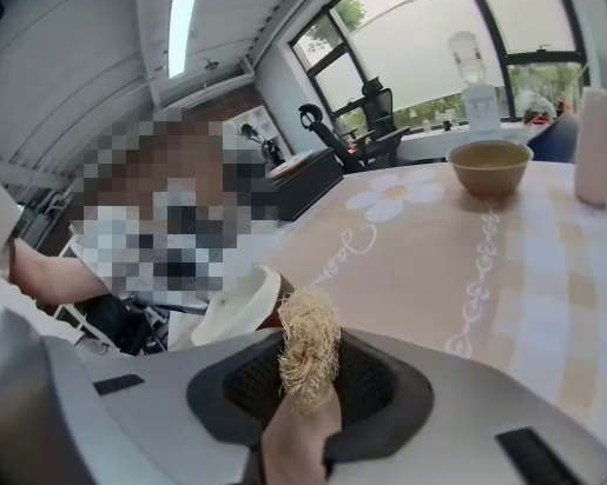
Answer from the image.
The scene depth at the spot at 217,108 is 266 cm.
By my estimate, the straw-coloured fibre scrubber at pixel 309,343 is 8 cm from the camera.
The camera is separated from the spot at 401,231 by 21 cm.
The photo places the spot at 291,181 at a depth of 39 cm.
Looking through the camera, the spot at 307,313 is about 9 cm away.
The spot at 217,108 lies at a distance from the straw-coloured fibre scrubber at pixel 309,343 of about 393 cm.
